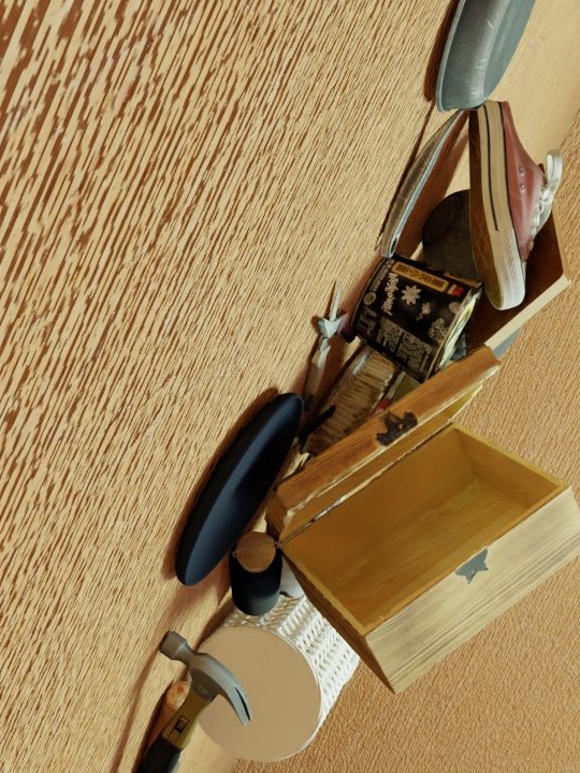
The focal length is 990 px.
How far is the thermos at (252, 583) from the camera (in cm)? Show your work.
Edges: (252, 531), (260, 616)
True size across the view ~ 10.0 cm
Size in pixels = sqrt((260 - 252)**2 + (616 - 531)**2) = 85 px
Distance from the camera = focal length * true size / size in pixels = 990 * 10.0 / 85 = 116.5 cm
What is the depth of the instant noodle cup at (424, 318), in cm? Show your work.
Edges: (465, 279), (415, 379)
True size across the view ~ 12.6 cm
Size in pixels = sqrt((465 - 415)**2 + (379 - 279)**2) = 112 px
Distance from the camera = focal length * true size / size in pixels = 990 * 12.6 / 112 = 111.4 cm
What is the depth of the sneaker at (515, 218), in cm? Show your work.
Edges: (504, 101), (508, 310)
True size across the view ~ 23.6 cm
Size in pixels = sqrt((508 - 504)**2 + (310 - 101)**2) = 209 px
Distance from the camera = focal length * true size / size in pixels = 990 * 23.6 / 209 = 111.8 cm
